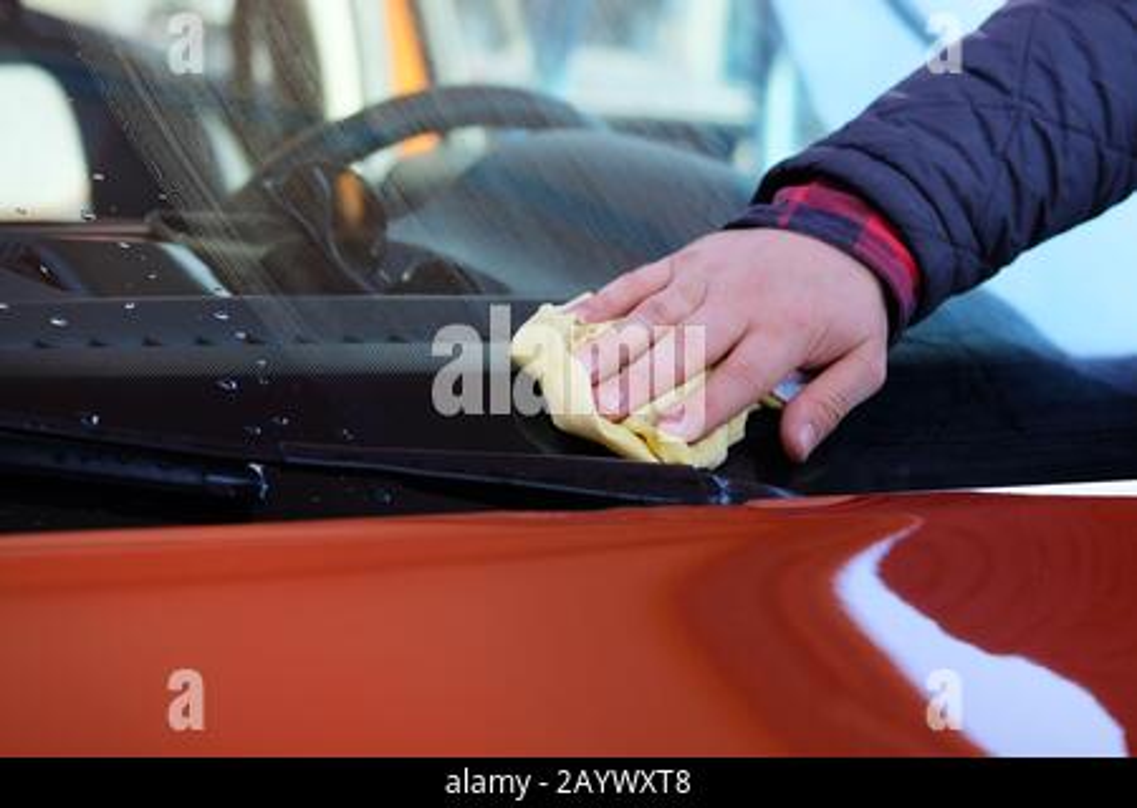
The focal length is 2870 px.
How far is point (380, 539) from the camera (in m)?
2.353
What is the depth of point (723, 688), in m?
2.223
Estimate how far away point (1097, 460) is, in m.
2.803
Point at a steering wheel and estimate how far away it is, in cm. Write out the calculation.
Position in the image: (354, 203)
Edges: (266, 261), (549, 97)
Size in the image = sqrt((549 - 266)^2 + (261 - 97)^2) = 327 px
Actual size ≈ 32.0 cm
Depth = focal length * actual size / size in the image = 2870 * 32.0 / 327 = 280.9 cm
